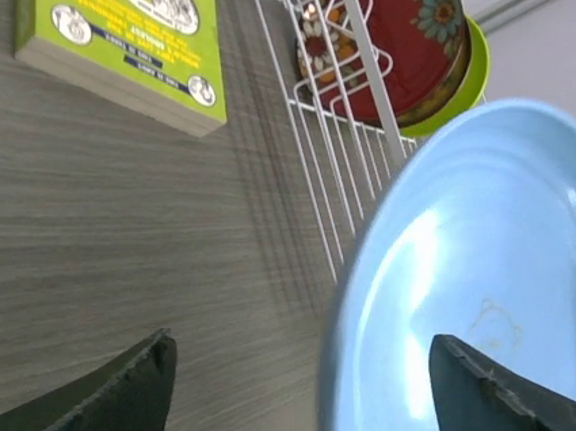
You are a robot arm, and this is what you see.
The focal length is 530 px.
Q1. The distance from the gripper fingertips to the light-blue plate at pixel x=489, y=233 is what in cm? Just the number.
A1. 11.1

